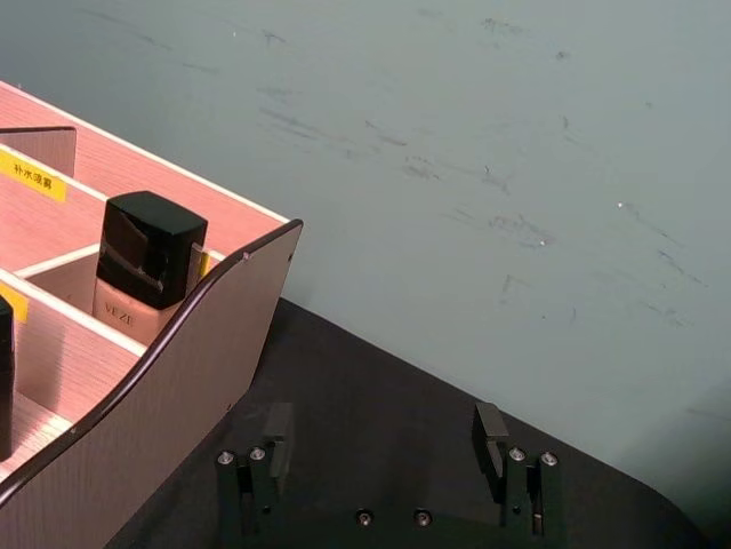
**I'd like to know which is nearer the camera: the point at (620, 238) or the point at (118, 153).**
The point at (118, 153).

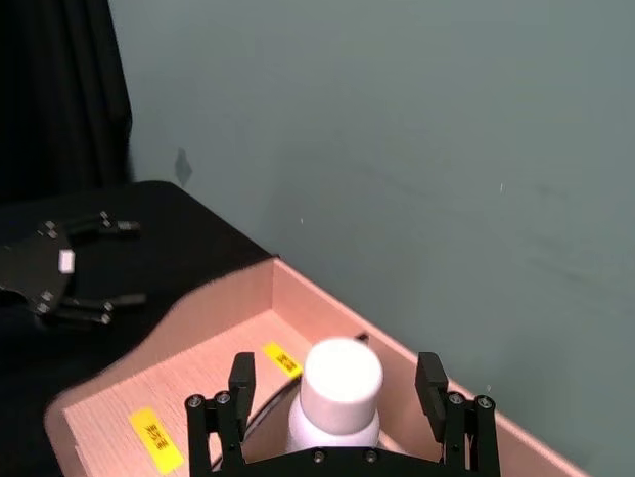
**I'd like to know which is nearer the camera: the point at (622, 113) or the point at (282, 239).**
The point at (622, 113).

